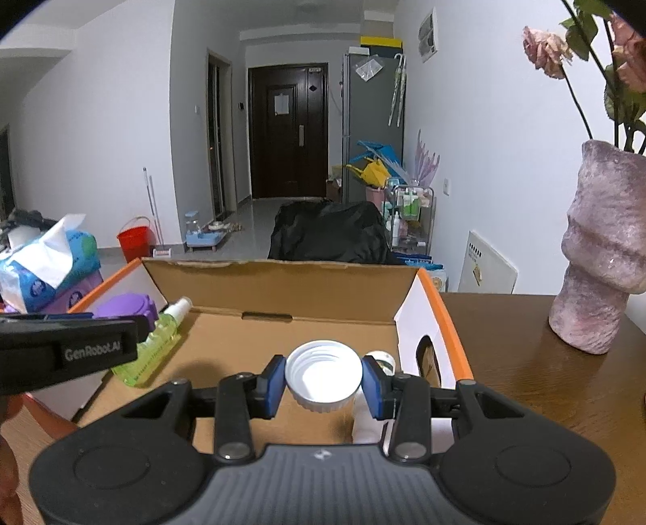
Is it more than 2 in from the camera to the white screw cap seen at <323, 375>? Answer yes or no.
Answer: yes
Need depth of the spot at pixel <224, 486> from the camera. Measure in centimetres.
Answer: about 4.5 cm
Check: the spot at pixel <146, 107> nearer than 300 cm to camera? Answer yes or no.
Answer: yes
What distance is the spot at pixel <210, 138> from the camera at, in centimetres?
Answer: about 294.4 cm
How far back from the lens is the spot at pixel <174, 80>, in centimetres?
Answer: about 186.0 cm
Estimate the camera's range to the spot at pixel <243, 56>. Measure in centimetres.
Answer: about 331.6 cm
